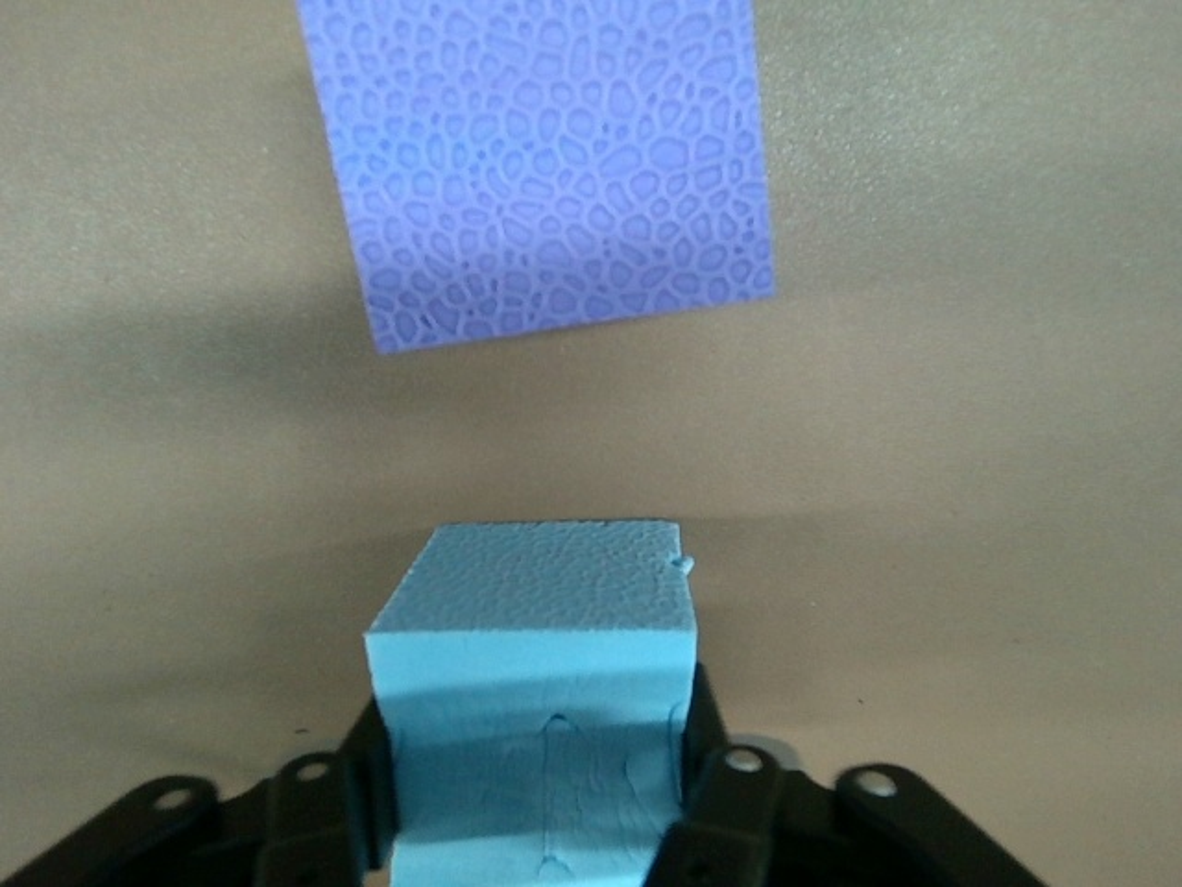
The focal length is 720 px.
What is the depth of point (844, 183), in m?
0.151
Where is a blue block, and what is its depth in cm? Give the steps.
Location: (530, 647)
Edges: (379, 704), (687, 704)
Size in pixels = 687 - 379 = 308 px
Real size ≈ 5.4 cm
Distance = focal length * real size / size in pixels = 720 * 5.4 / 308 = 12.6 cm
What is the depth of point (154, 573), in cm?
17.9
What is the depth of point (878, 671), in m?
0.185
